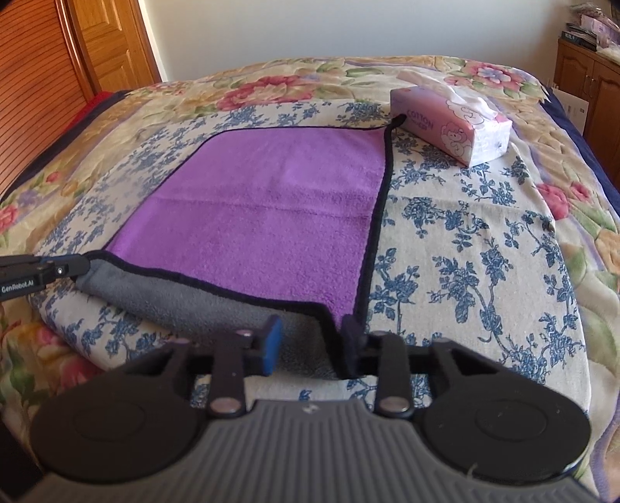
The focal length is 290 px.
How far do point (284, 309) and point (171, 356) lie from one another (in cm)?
10.6

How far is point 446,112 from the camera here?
0.289 meters

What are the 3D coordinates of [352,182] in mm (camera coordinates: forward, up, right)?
(290, 74, 42)

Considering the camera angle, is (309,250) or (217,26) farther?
(217,26)

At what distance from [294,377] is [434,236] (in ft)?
0.541

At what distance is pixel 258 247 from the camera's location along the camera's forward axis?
0.804ft

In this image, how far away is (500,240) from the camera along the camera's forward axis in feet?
0.730

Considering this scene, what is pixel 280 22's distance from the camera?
1.243 metres

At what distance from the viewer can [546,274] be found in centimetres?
19.0

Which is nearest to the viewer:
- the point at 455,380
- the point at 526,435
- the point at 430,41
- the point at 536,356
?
the point at 526,435

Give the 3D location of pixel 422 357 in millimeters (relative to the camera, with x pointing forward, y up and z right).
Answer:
(84, -34, 36)

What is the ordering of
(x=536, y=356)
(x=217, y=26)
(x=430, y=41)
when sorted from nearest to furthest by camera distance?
(x=536, y=356) → (x=430, y=41) → (x=217, y=26)

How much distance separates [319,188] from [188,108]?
2.021 feet

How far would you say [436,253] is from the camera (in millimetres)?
224

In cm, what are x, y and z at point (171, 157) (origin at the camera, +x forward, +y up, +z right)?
(41.7, 15.9, -23.2)

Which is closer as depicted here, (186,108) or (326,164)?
(326,164)

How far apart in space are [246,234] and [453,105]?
27.9 centimetres

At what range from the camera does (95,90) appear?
71.9cm

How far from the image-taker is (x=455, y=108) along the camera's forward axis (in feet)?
0.908

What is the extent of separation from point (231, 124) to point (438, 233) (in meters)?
0.416

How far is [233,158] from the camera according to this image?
0.364 metres

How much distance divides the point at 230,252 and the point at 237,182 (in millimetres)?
112
